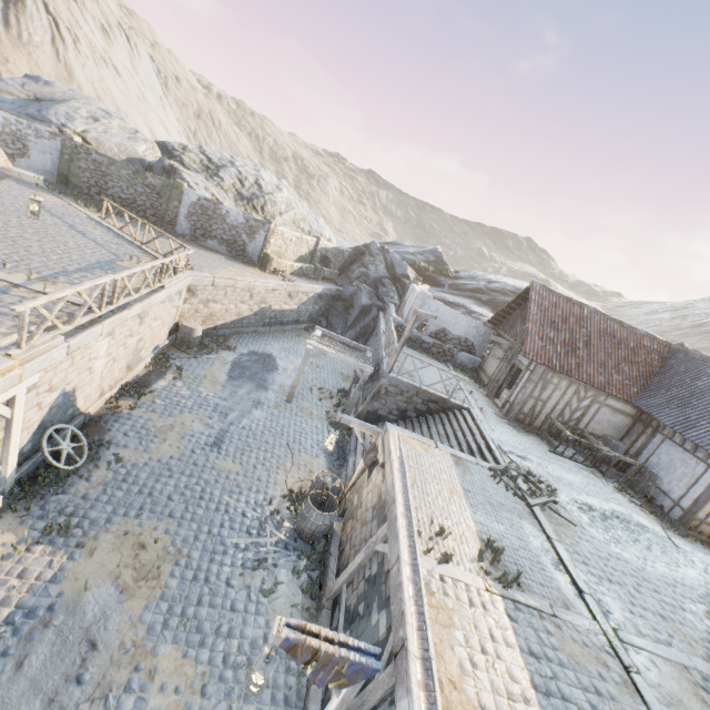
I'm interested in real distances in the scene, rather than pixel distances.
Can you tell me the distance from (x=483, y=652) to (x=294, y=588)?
189 inches

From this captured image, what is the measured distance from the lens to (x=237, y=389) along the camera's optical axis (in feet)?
51.3

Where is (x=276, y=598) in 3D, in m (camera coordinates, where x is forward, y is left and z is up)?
(8.20, 1.81, -5.63)

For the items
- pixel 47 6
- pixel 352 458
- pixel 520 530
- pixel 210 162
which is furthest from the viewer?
pixel 47 6

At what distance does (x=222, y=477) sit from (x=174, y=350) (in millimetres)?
8247

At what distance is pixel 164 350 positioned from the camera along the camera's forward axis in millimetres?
16188

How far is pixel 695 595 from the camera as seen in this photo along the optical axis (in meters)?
9.24

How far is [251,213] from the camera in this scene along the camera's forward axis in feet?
96.6

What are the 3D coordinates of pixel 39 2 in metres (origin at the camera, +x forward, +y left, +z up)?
(38.31, 34.06, 38.01)

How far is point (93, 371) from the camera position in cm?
1019

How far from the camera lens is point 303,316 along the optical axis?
87.8ft

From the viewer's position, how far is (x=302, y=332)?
86.9ft

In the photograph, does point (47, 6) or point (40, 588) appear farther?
point (47, 6)

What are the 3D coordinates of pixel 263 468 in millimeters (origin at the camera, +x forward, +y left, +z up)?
(11859, 3057, -3799)

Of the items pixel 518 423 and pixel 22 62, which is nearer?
pixel 518 423

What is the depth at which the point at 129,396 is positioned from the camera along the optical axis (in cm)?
1240

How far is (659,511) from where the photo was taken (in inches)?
508

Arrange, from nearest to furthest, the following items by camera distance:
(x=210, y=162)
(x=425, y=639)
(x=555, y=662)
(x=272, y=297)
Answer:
(x=425, y=639) < (x=555, y=662) < (x=272, y=297) < (x=210, y=162)

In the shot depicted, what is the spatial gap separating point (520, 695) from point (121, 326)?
498 inches

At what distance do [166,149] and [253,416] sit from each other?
26236mm

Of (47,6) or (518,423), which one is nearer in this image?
(518,423)

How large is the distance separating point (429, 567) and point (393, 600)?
959mm

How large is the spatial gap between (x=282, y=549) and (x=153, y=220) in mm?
22445
